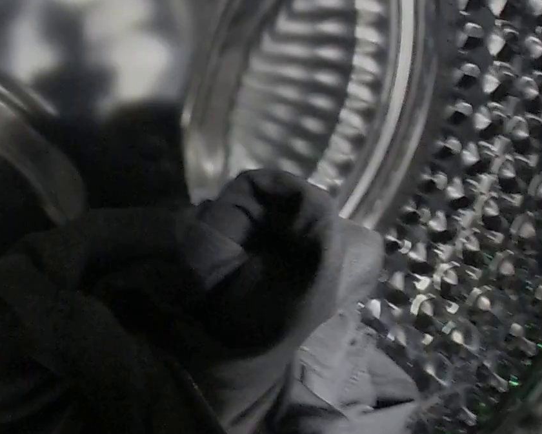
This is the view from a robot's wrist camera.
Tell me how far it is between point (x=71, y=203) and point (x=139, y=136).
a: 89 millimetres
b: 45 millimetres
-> b
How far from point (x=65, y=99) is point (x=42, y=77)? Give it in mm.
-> 14 millimetres.
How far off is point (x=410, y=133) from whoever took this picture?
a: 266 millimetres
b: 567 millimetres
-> a
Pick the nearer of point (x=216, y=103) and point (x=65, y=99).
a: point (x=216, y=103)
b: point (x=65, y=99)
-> b
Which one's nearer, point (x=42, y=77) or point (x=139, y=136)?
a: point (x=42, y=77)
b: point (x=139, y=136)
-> a
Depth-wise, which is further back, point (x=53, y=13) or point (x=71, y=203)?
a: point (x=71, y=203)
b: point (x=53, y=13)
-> a
